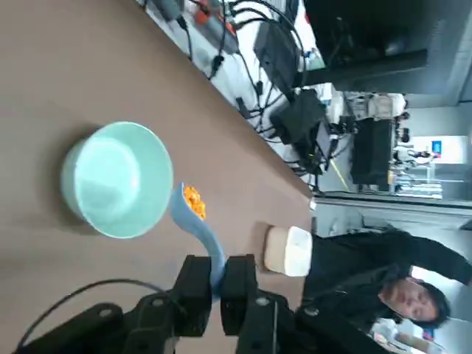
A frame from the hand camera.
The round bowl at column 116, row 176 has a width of 11.8 centimeters.
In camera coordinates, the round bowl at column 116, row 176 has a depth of 32.9 centimeters.
